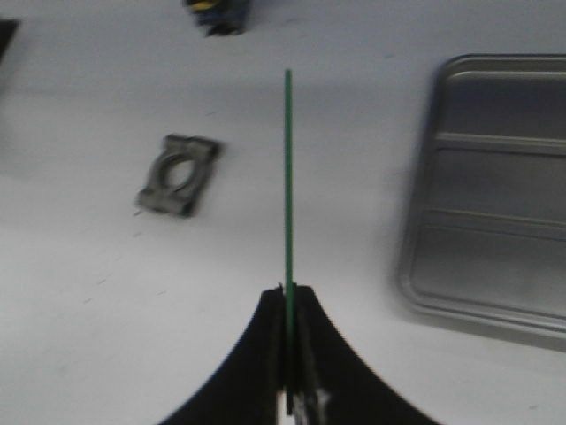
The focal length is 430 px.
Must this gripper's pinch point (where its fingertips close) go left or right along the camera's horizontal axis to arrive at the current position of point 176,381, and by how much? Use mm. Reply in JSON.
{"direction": "left", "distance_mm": 64}

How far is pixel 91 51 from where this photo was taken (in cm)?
37.7

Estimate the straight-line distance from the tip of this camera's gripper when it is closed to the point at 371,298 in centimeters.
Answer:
13.2

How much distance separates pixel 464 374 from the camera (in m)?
0.214

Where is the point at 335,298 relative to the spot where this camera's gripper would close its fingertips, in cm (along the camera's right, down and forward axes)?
(2.8, 2.2, 12.8)

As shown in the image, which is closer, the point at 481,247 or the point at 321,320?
the point at 321,320

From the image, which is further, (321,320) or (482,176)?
(482,176)

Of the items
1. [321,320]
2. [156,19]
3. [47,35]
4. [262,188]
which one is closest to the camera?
[321,320]

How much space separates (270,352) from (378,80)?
0.236 m

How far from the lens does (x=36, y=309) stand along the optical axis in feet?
0.993

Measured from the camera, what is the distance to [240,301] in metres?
0.260

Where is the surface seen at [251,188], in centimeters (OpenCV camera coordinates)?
(-1.9, -0.9, 28.4)

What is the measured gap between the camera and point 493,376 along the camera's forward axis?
210 mm

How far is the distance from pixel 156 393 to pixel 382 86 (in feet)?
0.762

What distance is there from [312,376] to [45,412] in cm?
27.1

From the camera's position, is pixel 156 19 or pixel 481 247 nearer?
pixel 481 247

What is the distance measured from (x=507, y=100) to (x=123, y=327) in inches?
10.54

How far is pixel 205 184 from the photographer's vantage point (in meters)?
0.295

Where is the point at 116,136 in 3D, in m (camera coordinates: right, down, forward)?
(-0.125, -0.050, 0.335)

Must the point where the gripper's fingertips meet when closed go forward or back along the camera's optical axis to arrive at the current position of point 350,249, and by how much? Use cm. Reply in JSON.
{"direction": "forward", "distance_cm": 13.5}

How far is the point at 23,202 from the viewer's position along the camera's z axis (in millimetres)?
341

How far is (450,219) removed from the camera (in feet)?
0.777

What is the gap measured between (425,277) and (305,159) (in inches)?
4.02

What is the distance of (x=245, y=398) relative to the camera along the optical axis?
0.223ft

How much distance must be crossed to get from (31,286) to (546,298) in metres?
0.320

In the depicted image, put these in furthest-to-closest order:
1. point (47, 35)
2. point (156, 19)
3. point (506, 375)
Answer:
1. point (47, 35)
2. point (156, 19)
3. point (506, 375)

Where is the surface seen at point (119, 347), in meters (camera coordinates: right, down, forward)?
(-0.100, 0.090, 0.274)
